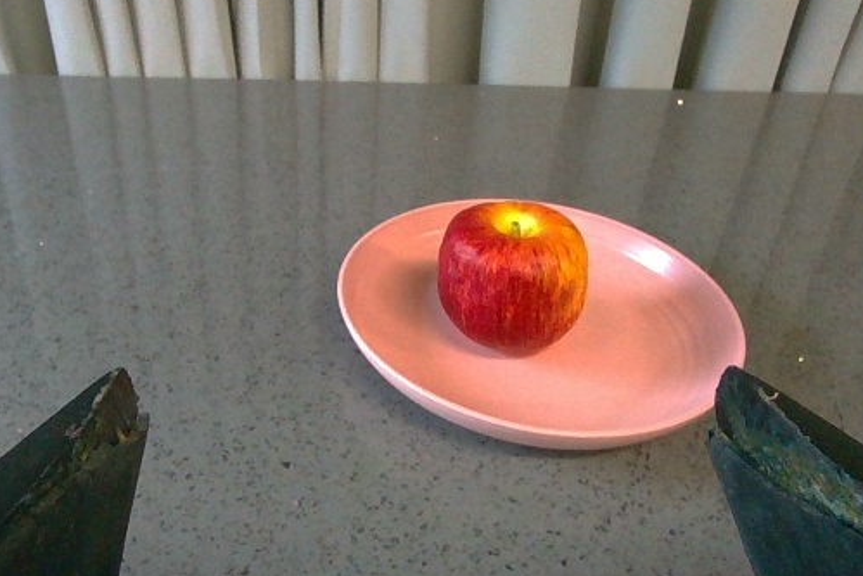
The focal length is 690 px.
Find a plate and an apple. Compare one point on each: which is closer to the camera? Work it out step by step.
Plate: pixel (649, 360), depth ≈ 33.1 cm
Apple: pixel (514, 275), depth ≈ 30.0 cm
Depths: 30.0 < 33.1
Closer: apple
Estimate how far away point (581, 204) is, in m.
0.497
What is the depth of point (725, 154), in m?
0.583
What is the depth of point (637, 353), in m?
0.337
